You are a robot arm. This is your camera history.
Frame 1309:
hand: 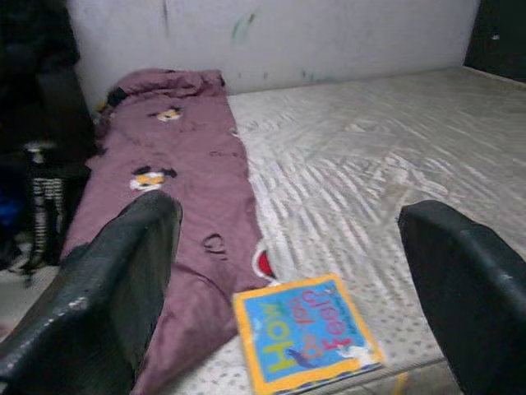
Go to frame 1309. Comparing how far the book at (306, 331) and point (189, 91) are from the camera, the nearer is the book at (306, 331).
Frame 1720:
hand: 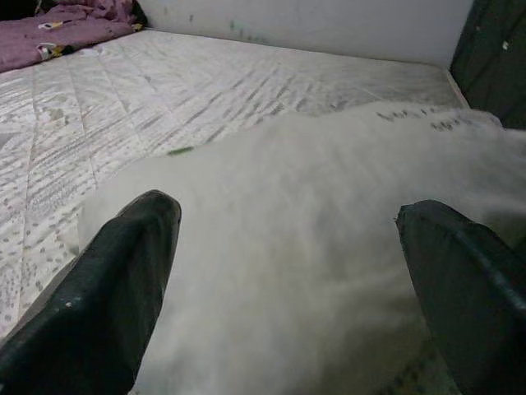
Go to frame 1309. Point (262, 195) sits 82.2 centimeters from the camera.
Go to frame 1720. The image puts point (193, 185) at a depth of 30.7 centimeters.
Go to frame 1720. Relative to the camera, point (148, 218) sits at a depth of 7.8 centimeters.
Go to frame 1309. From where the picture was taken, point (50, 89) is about 107.0 centimeters away.
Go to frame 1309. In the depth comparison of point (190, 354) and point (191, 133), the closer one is point (190, 354).
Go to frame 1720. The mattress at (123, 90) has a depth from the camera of 88.3 centimeters.
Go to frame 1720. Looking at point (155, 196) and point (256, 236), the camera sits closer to point (155, 196).
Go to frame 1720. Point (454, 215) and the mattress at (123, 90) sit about 94.1 centimeters from each other.
